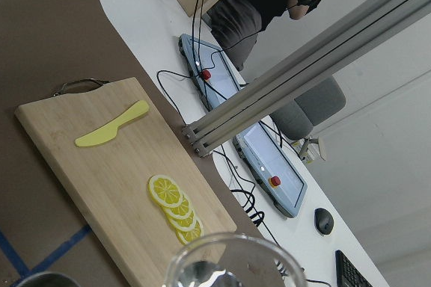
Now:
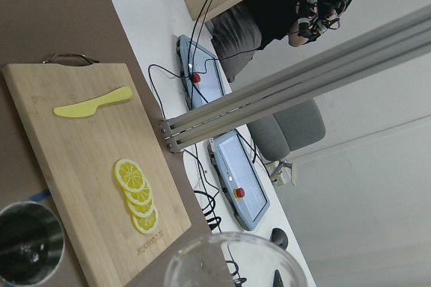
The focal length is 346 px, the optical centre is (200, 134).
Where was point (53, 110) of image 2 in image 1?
[74, 142]
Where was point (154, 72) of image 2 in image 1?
[163, 78]
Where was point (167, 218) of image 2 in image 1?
[211, 226]
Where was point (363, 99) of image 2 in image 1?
[377, 57]
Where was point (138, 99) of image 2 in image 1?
[155, 110]
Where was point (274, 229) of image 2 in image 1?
[316, 210]
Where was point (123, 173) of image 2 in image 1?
[159, 190]
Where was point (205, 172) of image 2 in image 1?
[236, 167]
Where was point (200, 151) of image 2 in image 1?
[226, 147]
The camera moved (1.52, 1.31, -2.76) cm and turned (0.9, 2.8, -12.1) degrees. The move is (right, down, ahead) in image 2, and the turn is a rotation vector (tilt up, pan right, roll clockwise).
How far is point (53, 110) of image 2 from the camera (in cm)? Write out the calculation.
Match in image 1: (74, 142)
Lens distortion: small
Corrected for the turn = (74, 142) rotated by (-0.9, -2.8, 12.1) degrees = (55, 119)
Disparity in y = 119 - 110 = 9 px, too small to triangulate
Depth ≈ 47.2 cm
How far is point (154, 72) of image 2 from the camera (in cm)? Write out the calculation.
Match in image 1: (163, 78)
Lens distortion: small
Corrected for the turn = (163, 78) rotated by (-0.9, -2.8, 12.1) degrees = (158, 75)
Disparity in x = 158 - 154 = 4 px, too small to triangulate
Depth ≈ 94.7 cm
